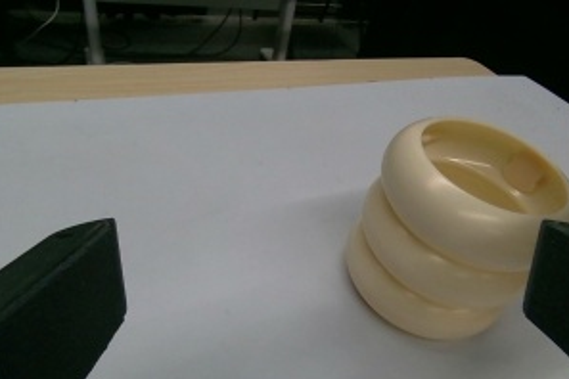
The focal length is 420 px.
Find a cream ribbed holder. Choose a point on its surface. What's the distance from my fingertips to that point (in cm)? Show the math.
Where the fingertips would meet: at (334, 237), depth ~ 11.2 cm
Cream ribbed holder: at (424, 280), depth ~ 21.0 cm
Forward = object depth - fingertip depth = 21.0 - 11.2 = 9.8 cm
Right of the fingertips ~ 5.4 cm
Down from the fingertips ~ 2.4 cm
Straight-line distance = sqrt(forward**2 + right**2 + down**2) = sqrt(9.8**2 + 5.4**2 + 2.4**2) = 11.4 cm
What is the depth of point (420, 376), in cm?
23.0
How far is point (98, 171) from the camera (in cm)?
28.9
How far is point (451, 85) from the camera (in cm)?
51.7
